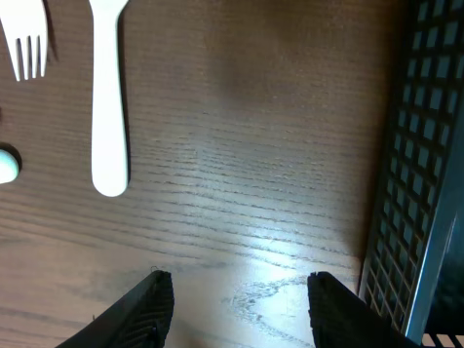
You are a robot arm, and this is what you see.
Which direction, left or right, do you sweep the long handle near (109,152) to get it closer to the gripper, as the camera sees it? right
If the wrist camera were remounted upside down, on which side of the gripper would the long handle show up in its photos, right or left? right
